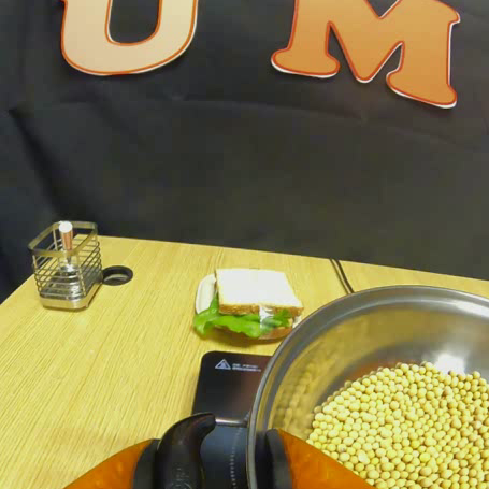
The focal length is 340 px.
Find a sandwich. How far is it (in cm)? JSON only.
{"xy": [246, 299], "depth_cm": 42.8}
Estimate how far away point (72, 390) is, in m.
0.322
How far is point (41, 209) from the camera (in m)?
0.694
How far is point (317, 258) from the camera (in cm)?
64.7
